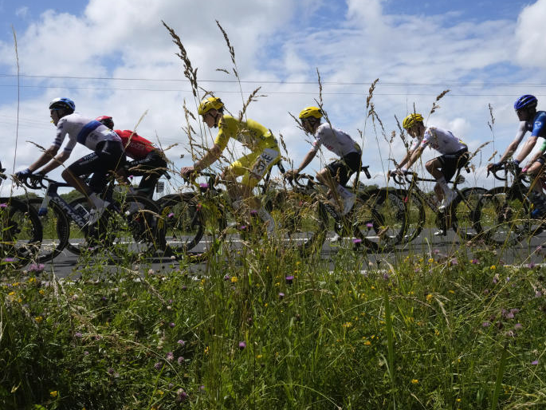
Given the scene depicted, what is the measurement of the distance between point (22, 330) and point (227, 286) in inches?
32.6

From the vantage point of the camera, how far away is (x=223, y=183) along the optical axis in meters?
2.26

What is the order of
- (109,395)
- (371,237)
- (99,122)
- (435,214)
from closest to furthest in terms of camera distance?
(109,395), (435,214), (371,237), (99,122)

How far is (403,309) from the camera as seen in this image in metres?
1.99

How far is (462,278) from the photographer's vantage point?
2.90 m

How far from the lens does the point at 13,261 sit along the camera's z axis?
86.3 inches

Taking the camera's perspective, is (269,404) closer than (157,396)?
Yes

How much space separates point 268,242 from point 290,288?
0.39 metres

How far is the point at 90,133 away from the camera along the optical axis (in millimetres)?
6629

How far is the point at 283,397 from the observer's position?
1.58 m

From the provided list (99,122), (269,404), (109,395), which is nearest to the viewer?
(269,404)

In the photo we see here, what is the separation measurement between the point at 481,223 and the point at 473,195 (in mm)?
2742

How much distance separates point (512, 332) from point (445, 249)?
91.7 inches

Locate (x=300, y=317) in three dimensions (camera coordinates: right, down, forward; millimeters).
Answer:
(116, 481, 2022)

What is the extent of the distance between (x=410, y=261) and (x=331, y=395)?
4.26 ft

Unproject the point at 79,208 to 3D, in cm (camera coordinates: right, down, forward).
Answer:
(-285, 5, 699)

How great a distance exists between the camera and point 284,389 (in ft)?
5.12

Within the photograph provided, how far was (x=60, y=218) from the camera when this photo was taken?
6.80 meters

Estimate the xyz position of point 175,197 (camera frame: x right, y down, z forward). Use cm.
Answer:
(-142, -11, 696)

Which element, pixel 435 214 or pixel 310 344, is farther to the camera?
pixel 435 214

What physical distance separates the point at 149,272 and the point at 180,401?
1.64m

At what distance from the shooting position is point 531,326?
85.1 inches
